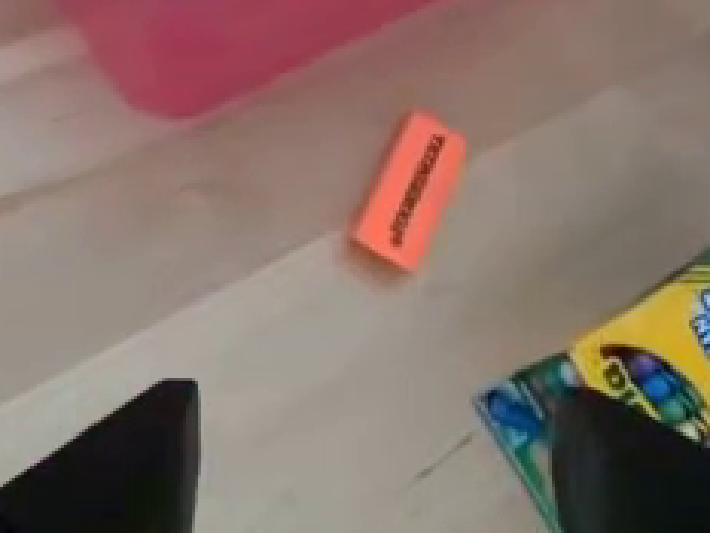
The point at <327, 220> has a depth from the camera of 30.5 centimeters.
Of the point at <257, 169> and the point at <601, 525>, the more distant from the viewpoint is the point at <257, 169>.
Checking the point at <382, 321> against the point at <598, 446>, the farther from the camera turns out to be the point at <382, 321>.
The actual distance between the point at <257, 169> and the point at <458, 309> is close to 7.6 centimeters.
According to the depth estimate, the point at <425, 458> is 28.9 centimeters from the camera.
